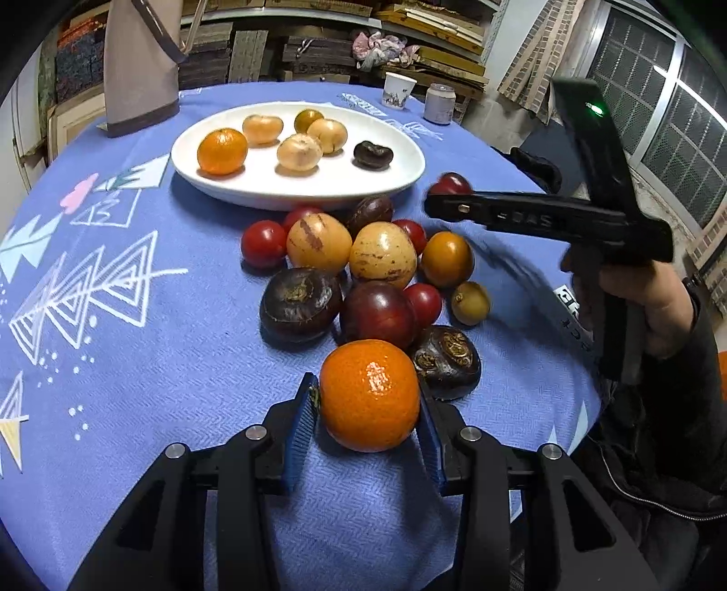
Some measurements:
distance camera to the round orange tangerine seen at (369, 394): 9.1cm
distance camera to the white oval plate seen at (255, 189): 16.0cm
distance camera to the spot at pixel (173, 207): 18.7cm
